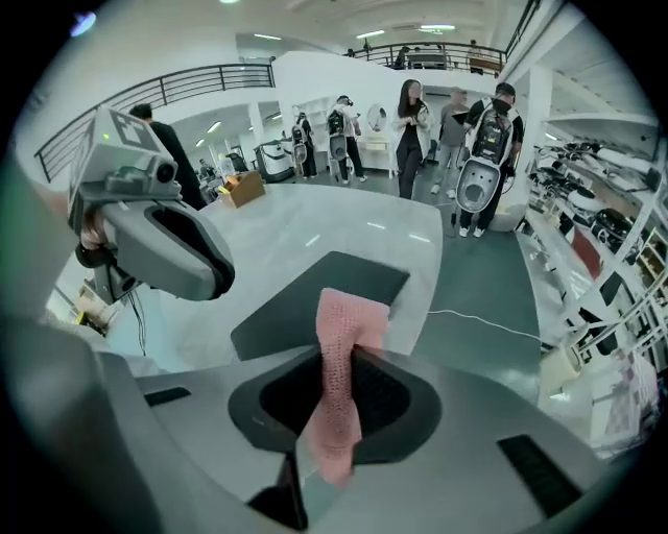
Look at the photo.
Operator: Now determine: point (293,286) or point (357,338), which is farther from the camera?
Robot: Point (293,286)
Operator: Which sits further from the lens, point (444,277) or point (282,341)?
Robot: Point (444,277)
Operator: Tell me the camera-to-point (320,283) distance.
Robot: 246 mm
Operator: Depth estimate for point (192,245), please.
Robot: 99 mm
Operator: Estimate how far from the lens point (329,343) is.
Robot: 90 mm
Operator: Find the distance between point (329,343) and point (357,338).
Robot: 19 mm
